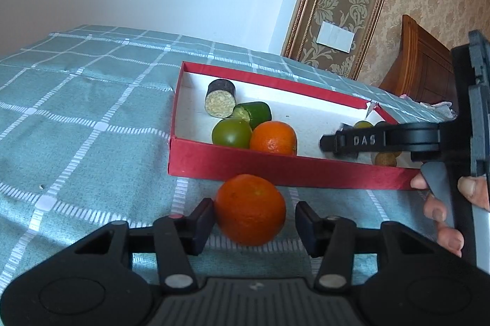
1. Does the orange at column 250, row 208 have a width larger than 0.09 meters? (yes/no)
no
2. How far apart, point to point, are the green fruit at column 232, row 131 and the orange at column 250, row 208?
I get 0.087 meters.
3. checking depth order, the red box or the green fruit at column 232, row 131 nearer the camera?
I'd say the green fruit.
